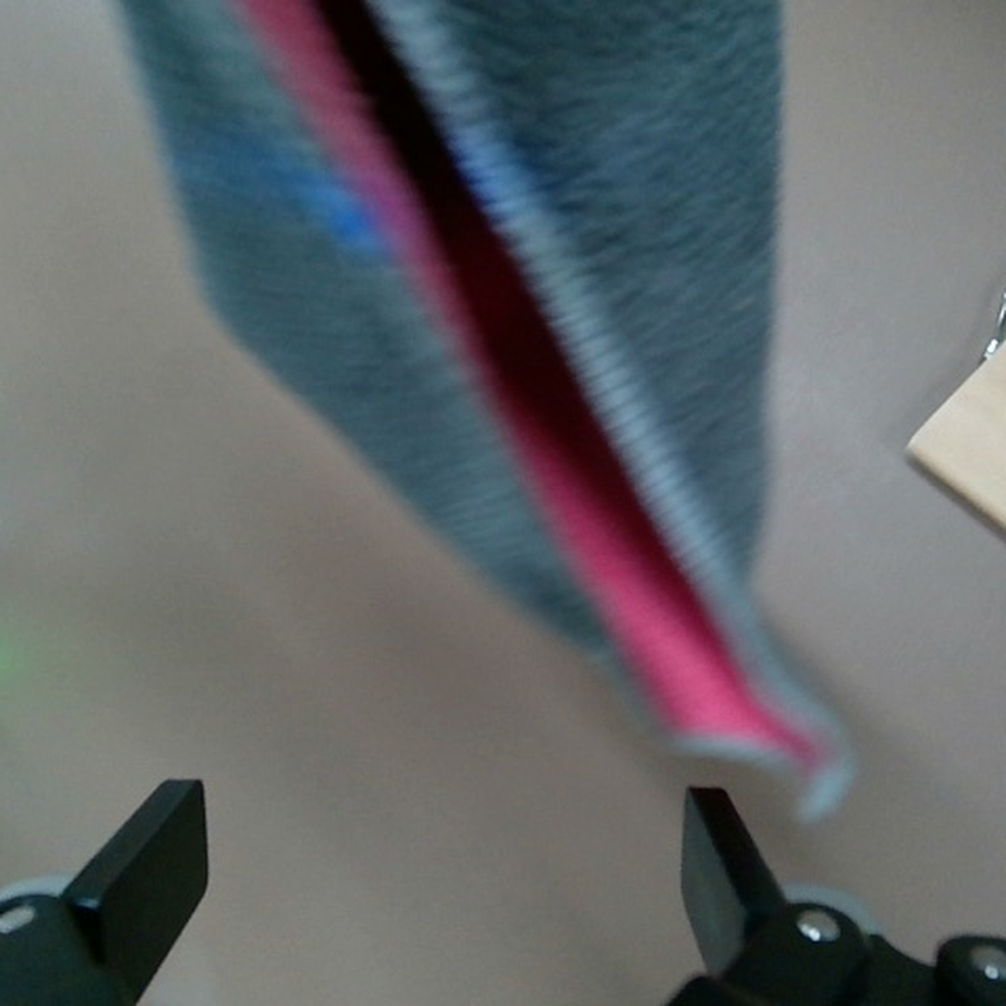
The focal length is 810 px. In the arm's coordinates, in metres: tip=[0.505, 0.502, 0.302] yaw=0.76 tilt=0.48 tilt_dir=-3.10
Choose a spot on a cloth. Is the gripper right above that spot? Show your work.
Cloth: at (543, 355)
Spot straight below the gripper: (687, 712)
Offset right in the picture ≈ 0.025 m, after correcting for the viewing angle (in raw pixels, the point is left of the landing spot)
Offset up in the picture ≈ 0.088 m
Picture right, in the arm's axes = (cos(yaw), sin(yaw)) = (cos(0.76), sin(0.76)) = (0.725, 0.689)
Picture up, in the arm's axes = (-sin(yaw), cos(yaw)) = (-0.689, 0.725)
Move = offset right × picture right + offset up × picture up = 0.025 × (0.725, 0.689) + 0.088 × (-0.689, 0.725) = (-0.043, 0.081) m
Goal = tip + move = (0.505, 0.502) + (-0.043, 0.081) = (0.462, 0.583) m
Length of the move = √((-0.043)² + 0.081²) = 0.092 m
Lined up (within 0.02 m)? 0.092 ≥ 0.02, so no
